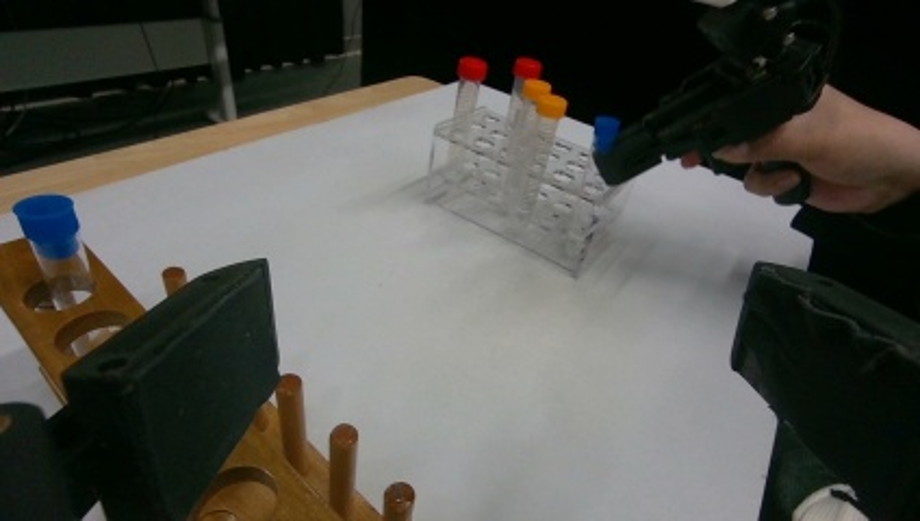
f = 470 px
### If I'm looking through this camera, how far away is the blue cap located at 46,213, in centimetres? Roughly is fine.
16 cm

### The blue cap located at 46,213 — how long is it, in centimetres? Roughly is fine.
2 cm

